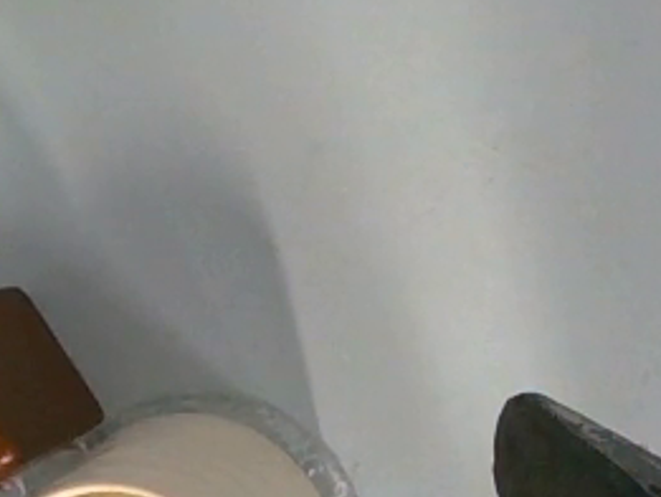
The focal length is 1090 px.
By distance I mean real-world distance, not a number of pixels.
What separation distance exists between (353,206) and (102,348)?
0.104m

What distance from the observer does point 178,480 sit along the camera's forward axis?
1.004 ft

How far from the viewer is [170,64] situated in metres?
0.381

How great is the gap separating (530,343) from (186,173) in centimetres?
12.9

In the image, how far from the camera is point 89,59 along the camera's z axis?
38.5cm

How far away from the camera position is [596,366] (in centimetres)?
36.3

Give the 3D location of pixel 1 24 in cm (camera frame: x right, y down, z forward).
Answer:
(-12.2, -8.2, 39.0)

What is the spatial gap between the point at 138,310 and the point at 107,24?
0.103 m

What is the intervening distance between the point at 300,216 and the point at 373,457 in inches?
3.37

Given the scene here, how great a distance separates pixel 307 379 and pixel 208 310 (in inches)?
1.65

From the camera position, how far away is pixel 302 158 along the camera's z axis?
14.75 inches

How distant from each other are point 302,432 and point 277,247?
2.53 inches

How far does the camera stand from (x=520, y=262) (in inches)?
14.38

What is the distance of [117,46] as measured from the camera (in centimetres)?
38.4

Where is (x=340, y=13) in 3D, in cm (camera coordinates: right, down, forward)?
(0.2, -7.8, 37.1)

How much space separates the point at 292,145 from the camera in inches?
14.78

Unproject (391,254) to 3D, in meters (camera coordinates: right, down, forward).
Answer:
(0.019, 0.002, 0.372)

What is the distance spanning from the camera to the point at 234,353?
0.381 metres
